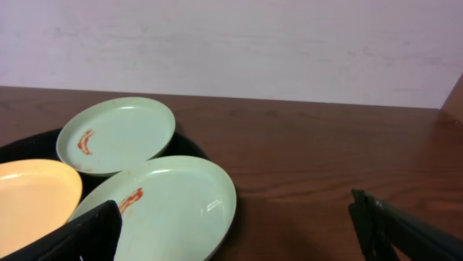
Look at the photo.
(1) hey which is nearer the gripper tips, the yellow plate at <40, 182> or the black tray at <36, 147>?
Solution: The yellow plate
